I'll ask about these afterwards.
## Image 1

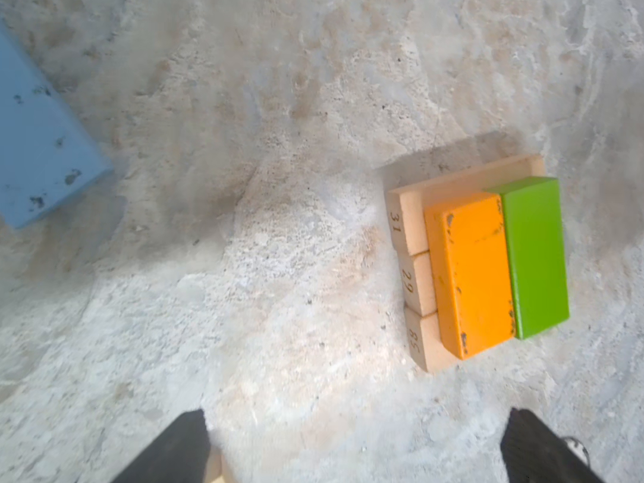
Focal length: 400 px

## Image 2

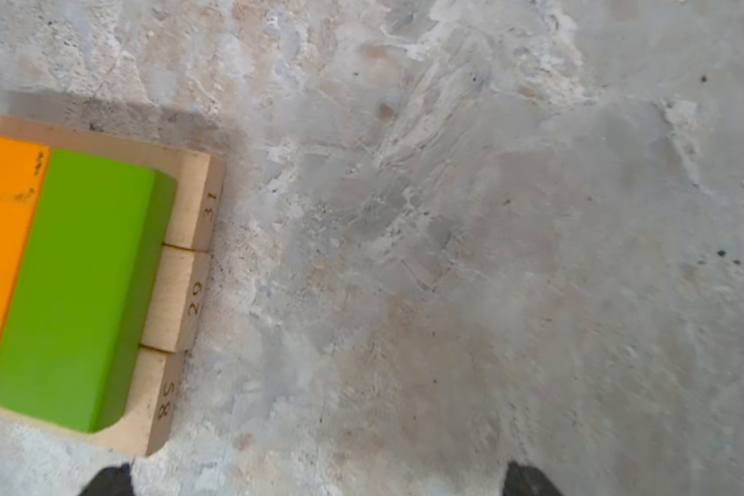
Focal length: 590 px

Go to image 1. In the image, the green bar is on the right.
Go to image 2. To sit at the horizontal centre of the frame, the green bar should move right.
